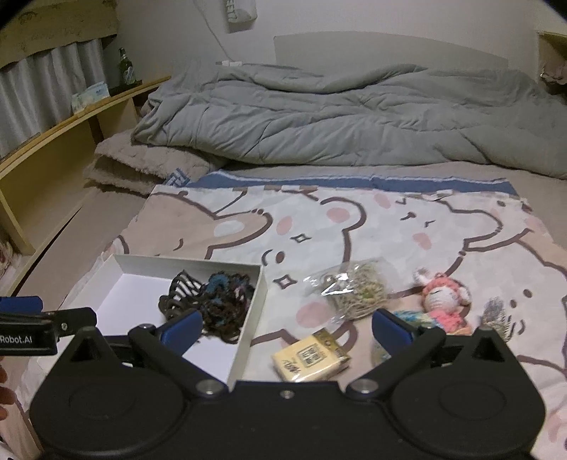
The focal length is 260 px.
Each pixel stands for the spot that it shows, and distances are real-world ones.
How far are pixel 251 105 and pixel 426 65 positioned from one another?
31.32 inches

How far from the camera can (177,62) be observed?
1008 millimetres

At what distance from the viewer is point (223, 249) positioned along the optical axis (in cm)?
47.6

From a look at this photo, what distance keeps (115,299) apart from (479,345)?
1.672ft

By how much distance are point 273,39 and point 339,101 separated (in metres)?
0.500

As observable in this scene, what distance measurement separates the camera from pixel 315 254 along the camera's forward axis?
43.1 cm

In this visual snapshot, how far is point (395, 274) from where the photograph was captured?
0.349m

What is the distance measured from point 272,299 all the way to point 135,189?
2.009ft

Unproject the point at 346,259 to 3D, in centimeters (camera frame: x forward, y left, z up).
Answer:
(41.5, -9.1, -2.2)

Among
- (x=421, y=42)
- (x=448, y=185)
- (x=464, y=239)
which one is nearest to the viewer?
(x=464, y=239)

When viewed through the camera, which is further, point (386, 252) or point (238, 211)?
point (238, 211)

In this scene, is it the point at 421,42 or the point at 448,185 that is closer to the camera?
the point at 448,185

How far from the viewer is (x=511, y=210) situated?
427 millimetres

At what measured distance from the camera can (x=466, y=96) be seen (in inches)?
27.77

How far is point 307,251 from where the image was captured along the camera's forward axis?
1.442 ft

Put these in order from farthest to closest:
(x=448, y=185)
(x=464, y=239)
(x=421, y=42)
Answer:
(x=421, y=42) → (x=448, y=185) → (x=464, y=239)

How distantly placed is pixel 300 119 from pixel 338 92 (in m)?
0.301

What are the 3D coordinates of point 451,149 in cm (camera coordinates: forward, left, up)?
(63.0, -47.4, 28.2)

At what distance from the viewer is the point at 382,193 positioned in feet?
1.718

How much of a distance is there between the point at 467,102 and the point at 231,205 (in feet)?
2.989

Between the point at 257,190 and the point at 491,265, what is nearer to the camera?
the point at 491,265

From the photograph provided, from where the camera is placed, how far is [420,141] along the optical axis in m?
0.644

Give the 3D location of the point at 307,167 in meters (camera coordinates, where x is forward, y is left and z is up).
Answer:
(0.719, -0.053, 0.221)
